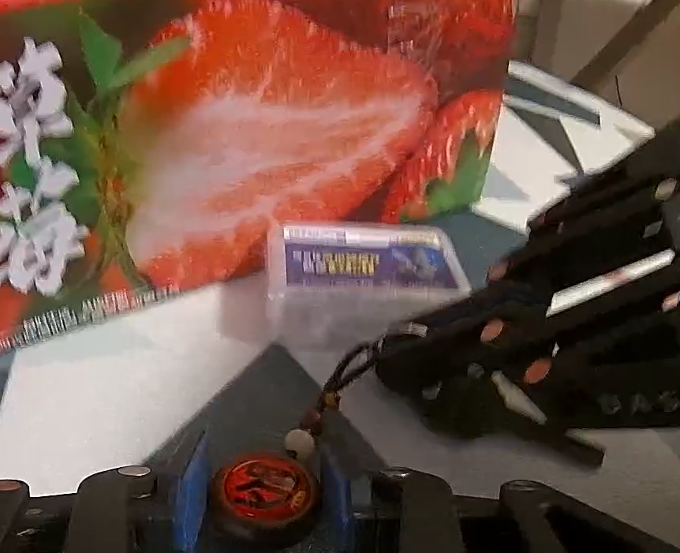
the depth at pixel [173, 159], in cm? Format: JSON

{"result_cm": 20.0}

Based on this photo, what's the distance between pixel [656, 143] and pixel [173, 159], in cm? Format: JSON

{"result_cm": 17.3}

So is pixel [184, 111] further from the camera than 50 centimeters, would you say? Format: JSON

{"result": false}

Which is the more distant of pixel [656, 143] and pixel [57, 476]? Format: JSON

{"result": "pixel [656, 143]"}

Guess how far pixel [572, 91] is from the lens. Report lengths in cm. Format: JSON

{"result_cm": 61.4}

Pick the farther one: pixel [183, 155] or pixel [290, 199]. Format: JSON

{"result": "pixel [290, 199]"}

